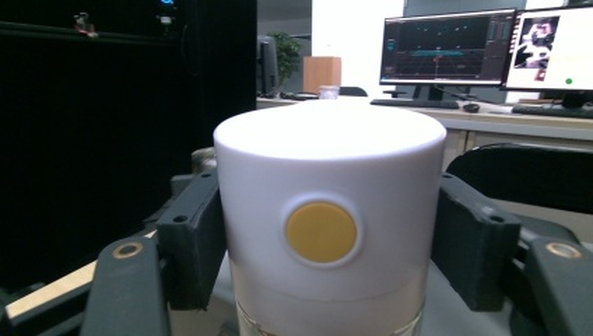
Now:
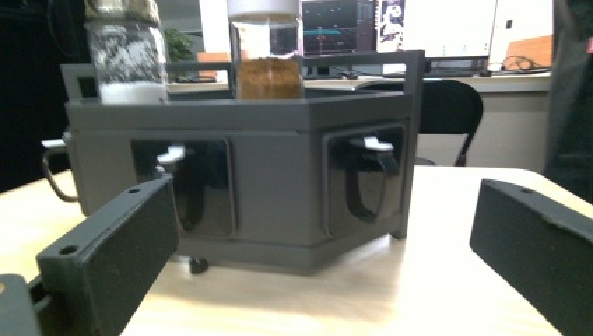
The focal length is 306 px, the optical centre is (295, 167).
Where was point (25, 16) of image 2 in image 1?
[166, 41]
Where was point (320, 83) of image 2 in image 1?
[430, 114]
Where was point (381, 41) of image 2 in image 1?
[515, 66]
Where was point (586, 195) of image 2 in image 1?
out of view
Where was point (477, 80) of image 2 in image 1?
out of view
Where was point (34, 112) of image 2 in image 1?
[161, 123]
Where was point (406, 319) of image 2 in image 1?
out of view
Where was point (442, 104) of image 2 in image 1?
out of view
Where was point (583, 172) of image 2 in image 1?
out of view
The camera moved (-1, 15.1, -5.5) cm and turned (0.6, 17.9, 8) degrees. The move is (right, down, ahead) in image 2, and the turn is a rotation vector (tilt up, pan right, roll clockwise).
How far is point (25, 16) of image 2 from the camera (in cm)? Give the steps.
In image 1: (166, 41)
Lens distortion: small
Corrected for the turn = (166, 41) rotated by (-0.6, -17.9, -8) degrees = (11, 48)
Shift in y = 48 - 16 = 32 px
Pixels from centre = 48 - 167 = -119 px
Depth = (focal length * move down - pixels from centre * move ahead) / shift = (306 * 15.1 - (-119) * (-5.5)) / 32 = (4620.6 - 654.5) / 32 = 3966.1 / 32 = 123.9 cm
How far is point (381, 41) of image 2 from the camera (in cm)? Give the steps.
In image 1: (515, 66)
Lens distortion: small
Corrected for the turn = (515, 66) rotated by (-0.6, -17.9, -8) degrees = (380, 64)
Shift in y = 64 - 41 = 23 px
Pixels from centre = 64 - 167 = -103 px
Depth = (focal length * move down - pixels from centre * move ahead) / shift = (306 * 15.1 - (-103) * (-5.5)) / 23 = (4620.6 - 566.5) / 23 = 4054.1 / 23 = 176.3 cm
